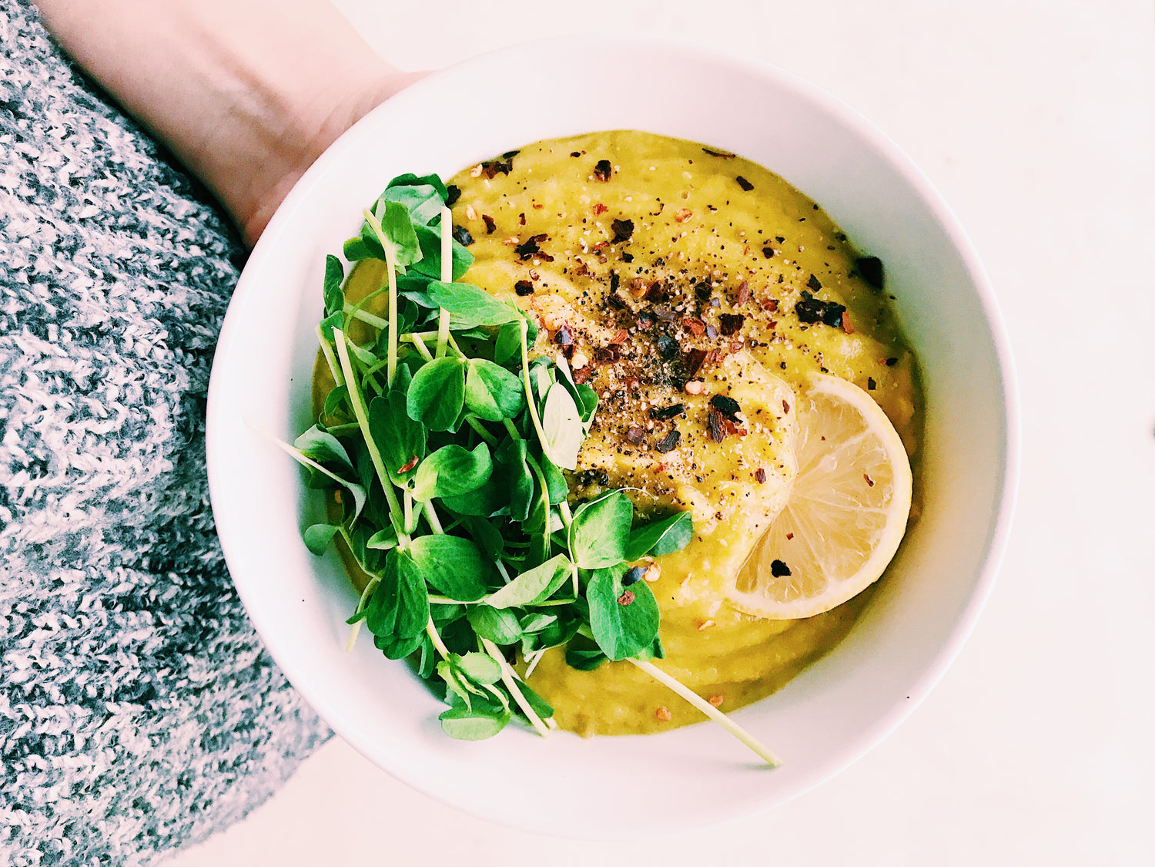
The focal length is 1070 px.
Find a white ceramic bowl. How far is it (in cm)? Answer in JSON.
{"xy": [686, 754], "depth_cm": 23.6}
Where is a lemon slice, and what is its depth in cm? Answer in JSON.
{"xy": [831, 509], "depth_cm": 24.1}
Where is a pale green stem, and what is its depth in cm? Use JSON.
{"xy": [392, 293], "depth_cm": 21.2}
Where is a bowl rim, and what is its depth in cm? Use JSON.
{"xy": [882, 150], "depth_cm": 22.3}
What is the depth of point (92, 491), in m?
0.23
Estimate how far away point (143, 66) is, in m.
0.27
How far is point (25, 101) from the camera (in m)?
0.24
